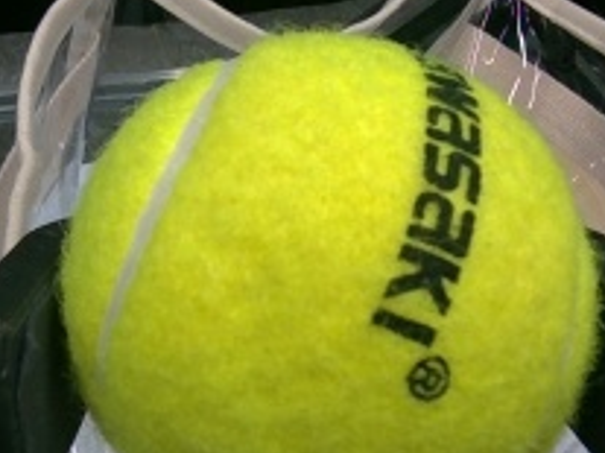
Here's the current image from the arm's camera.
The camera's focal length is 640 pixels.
[request] How far is the ball seen at [325, 293] to the spot at [510, 264]?
[reply] 1.9 centimetres
[request] I want to know how far the ball seen at [325, 293] is from the camera.
[reply] 6.0 centimetres
[request] Using depth, how far is the spot at [466, 349] from the spot at [524, 103]?
[reply] 28.7 centimetres
[request] Distance of the spot at [360, 343] from the lens?
[reply] 6.1 centimetres
[request] Which has the larger distance to the camera, the spot at [524, 103] or the spot at [510, 264]?
[reply] The spot at [524, 103]
